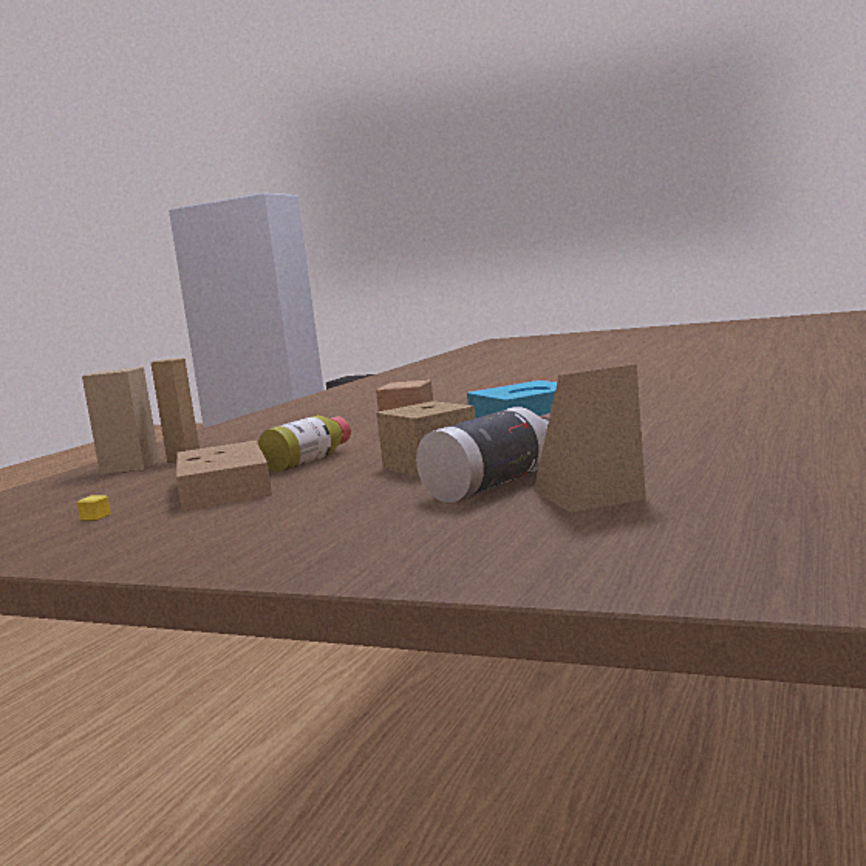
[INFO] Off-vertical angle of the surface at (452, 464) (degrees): 0 degrees
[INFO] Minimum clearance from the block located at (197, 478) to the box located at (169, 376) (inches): 4.2 in
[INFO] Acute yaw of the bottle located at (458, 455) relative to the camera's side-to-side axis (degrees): 46 degrees
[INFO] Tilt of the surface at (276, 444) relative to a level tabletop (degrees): 90 degrees
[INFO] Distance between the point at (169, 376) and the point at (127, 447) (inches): 3.6 in
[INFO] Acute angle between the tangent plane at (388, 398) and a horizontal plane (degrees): 89 degrees
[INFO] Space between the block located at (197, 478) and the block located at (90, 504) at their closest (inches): 2.4 in
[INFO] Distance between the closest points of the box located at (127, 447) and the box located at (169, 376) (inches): 0.5 in
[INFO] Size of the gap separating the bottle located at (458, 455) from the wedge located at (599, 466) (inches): 1.0 in
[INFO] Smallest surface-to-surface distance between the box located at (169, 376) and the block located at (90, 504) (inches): 8.4 in
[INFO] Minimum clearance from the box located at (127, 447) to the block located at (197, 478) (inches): 4.3 in
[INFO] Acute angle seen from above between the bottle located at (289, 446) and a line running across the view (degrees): 55 degrees
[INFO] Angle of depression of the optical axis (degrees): 10 degrees
